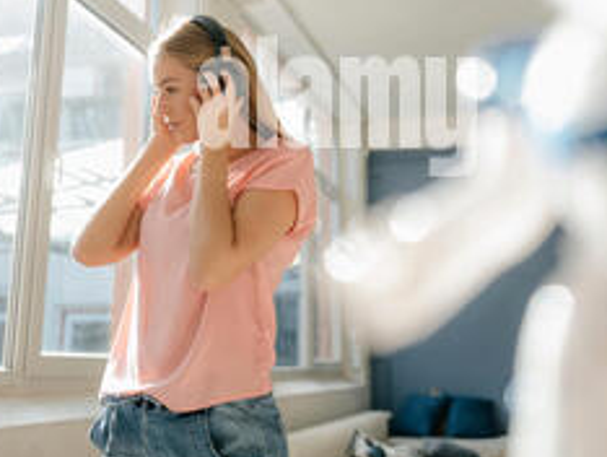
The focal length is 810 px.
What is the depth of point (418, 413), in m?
5.449
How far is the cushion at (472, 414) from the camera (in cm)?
532.8
